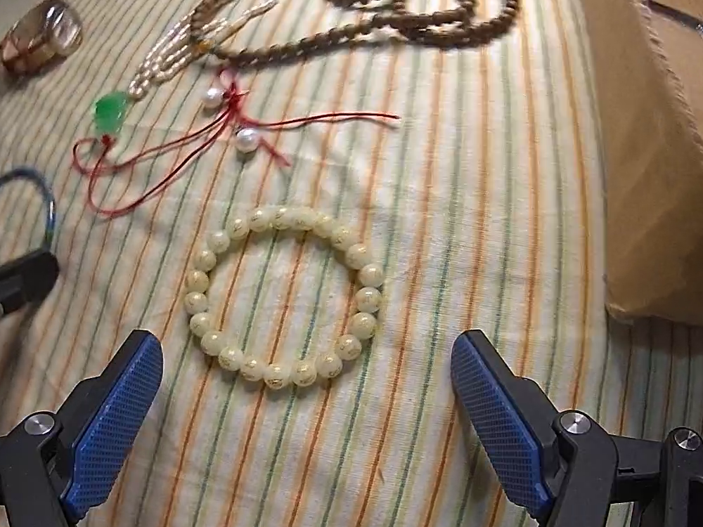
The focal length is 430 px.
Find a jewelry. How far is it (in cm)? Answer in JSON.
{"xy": [278, 374], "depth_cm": 11.7}
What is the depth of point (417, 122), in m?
0.147
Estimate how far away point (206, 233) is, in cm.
14.4
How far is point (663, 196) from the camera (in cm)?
7.5
